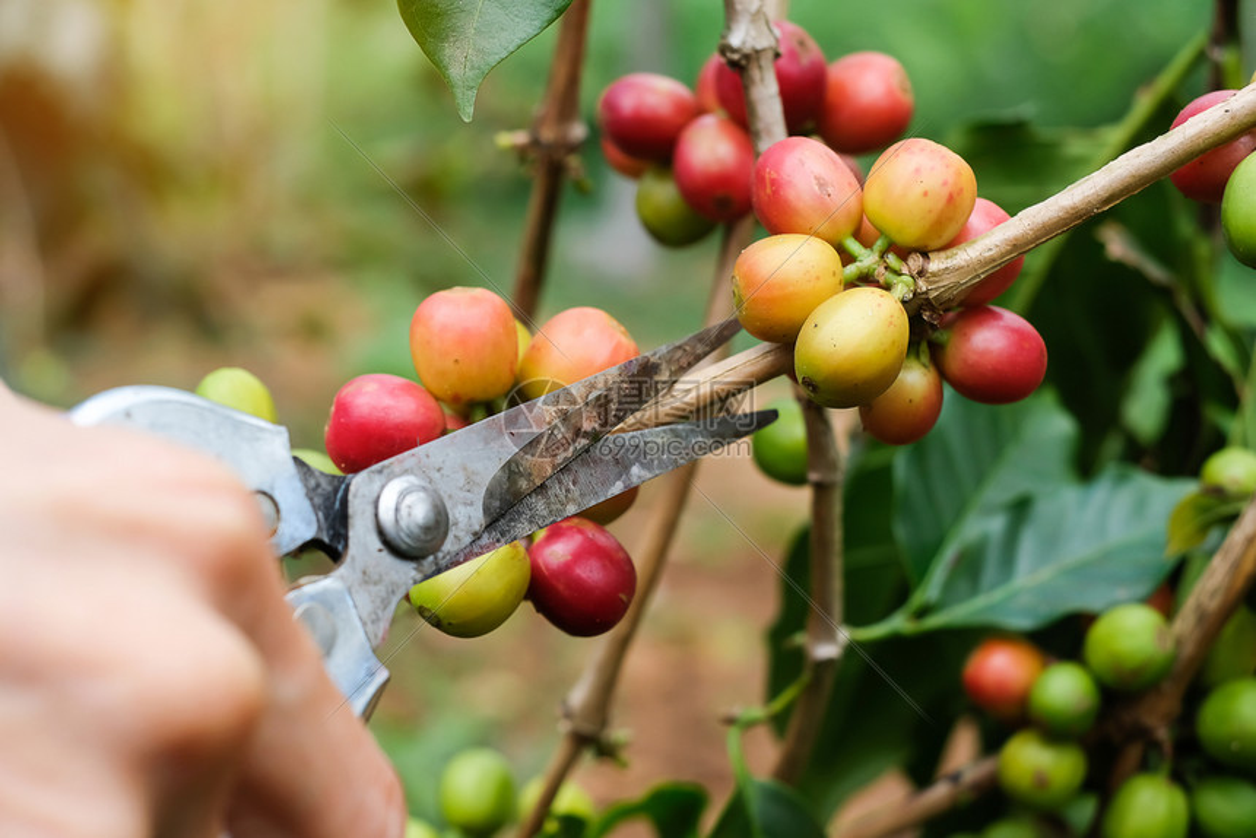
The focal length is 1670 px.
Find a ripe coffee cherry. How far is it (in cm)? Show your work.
Pixel: (465, 345)
Edges: (452, 288), (476, 400)
Span in the image = √((476 − 452)² + (400 − 288)²) = 115 px
Real span ≈ 1.6 cm
Distance = focal length × real span ÷ span in the image = 1670 × 1.6 ÷ 115 = 23.2 cm
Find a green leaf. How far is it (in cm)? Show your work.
Pixel: (1061, 554)
Edges: (912, 629), (1192, 483)
Span in the image = √((1192 − 912)² + (629 − 483)²) = 316 px
Real span ≈ 6.0 cm
Distance = focal length × real span ÷ span in the image = 1670 × 6.0 ÷ 316 = 31.7 cm
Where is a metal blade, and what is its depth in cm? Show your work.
Pixel: (609, 475)
Edges: (434, 562), (773, 410)
Span in the image = √((773 − 434)² + (562 − 410)²) = 372 px
Real span ≈ 5.0 cm
Distance = focal length × real span ÷ span in the image = 1670 × 5.0 ÷ 372 = 22.4 cm
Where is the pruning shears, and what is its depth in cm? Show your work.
Pixel: (438, 488)
Edges: (82, 424), (771, 418)
Span in the image = √((771 − 82)² + (424 − 418)²) = 689 px
Real span ≈ 8.9 cm
Distance = focal length × real span ÷ span in the image = 1670 × 8.9 ÷ 689 = 21.6 cm
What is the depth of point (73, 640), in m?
0.16
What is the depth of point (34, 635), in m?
0.16
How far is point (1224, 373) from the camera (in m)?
0.33
